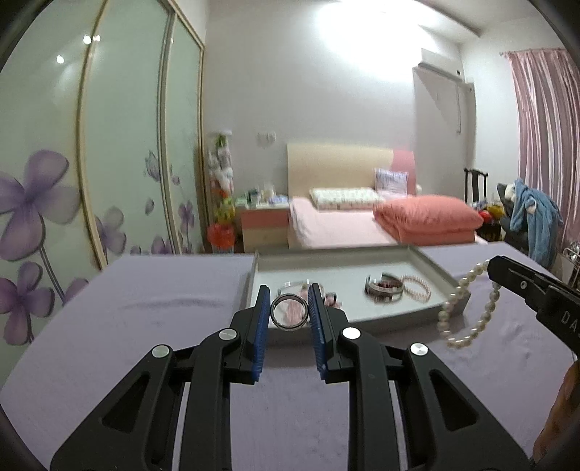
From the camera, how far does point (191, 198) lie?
6.155 ft

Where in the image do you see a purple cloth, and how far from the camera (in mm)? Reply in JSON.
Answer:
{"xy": [119, 325], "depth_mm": 241}

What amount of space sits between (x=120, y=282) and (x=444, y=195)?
10.696 feet

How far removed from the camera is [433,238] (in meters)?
1.197

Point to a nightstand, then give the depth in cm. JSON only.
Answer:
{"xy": [265, 224], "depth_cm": 206.3}

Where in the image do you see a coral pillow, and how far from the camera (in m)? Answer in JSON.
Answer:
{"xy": [428, 217], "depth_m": 1.165}

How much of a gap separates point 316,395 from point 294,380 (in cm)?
2.9

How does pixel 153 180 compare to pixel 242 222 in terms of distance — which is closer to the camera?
pixel 153 180

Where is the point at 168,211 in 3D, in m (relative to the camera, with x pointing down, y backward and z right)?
(-0.167, -1.435, -0.867)

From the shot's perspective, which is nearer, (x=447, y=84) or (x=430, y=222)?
(x=430, y=222)

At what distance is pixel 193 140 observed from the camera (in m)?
1.861

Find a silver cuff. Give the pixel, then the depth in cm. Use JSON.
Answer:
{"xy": [384, 288], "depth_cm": 33.1}

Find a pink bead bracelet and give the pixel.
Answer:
[417,288]

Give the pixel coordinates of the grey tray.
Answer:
(394,312)

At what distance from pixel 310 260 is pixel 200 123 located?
85.48 inches

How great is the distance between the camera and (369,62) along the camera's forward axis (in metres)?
1.863

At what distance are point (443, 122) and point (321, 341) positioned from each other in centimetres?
322.5

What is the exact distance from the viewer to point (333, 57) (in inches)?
72.50

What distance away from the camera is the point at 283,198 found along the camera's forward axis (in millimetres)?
2182

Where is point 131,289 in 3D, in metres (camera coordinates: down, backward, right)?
(0.102, -0.331, -0.294)

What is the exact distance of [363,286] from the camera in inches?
13.99

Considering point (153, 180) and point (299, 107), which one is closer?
point (153, 180)

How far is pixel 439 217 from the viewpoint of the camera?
1157 mm
